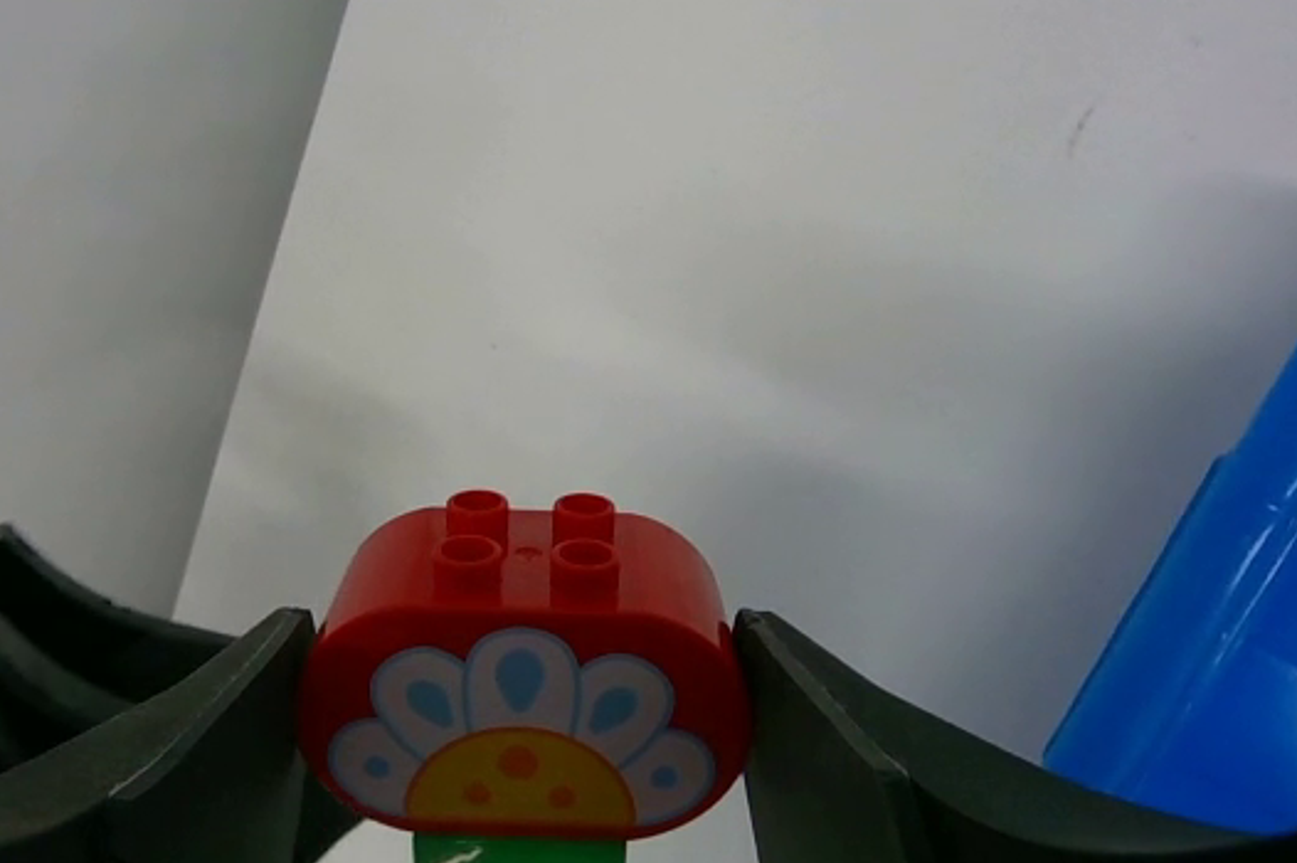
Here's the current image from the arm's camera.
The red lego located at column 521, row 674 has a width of 6cm.
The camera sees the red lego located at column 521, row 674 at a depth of 13cm.
